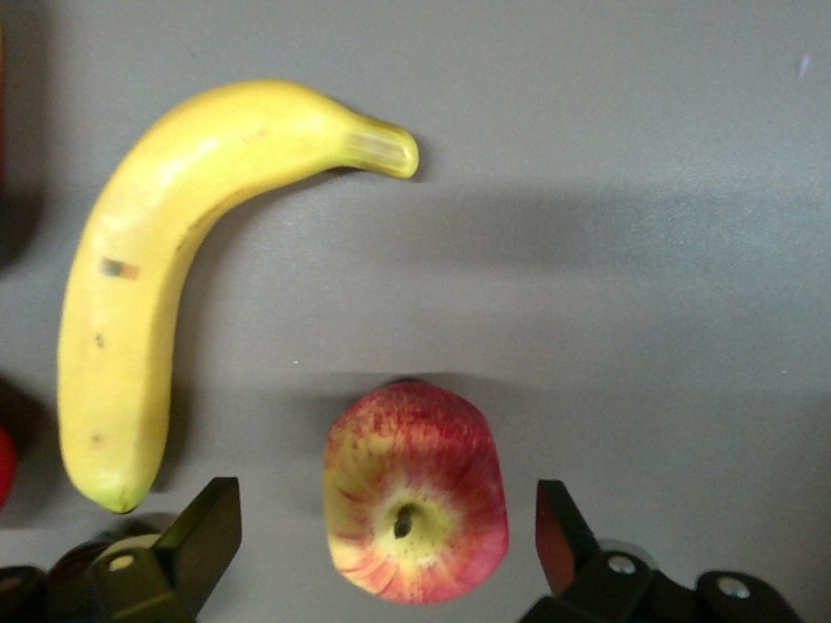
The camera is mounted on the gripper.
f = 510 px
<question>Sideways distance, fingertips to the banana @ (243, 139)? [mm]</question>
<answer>48 mm left</answer>
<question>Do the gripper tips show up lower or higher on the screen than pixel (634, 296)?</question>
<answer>lower</answer>
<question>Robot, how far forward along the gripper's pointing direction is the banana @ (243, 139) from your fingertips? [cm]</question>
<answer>1.1 cm</answer>
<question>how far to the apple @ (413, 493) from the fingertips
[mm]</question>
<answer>12 mm</answer>
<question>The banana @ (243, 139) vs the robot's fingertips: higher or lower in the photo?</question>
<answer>higher</answer>
